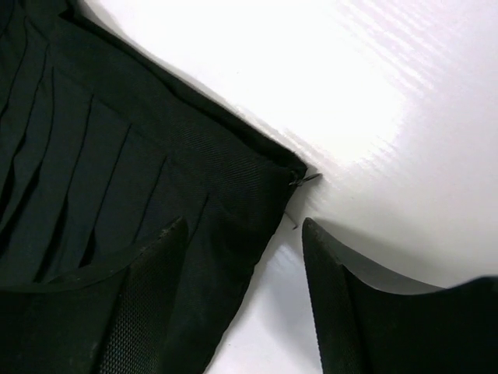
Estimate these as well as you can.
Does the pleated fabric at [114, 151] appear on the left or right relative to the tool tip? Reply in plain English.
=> My answer: left.
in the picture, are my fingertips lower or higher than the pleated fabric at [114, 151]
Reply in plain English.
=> In the picture, the fingertips appear lower than the pleated fabric at [114, 151].
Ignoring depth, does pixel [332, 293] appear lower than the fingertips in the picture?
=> Yes.
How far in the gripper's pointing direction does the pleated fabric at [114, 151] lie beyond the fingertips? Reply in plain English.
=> About 2.9 inches, forward only.
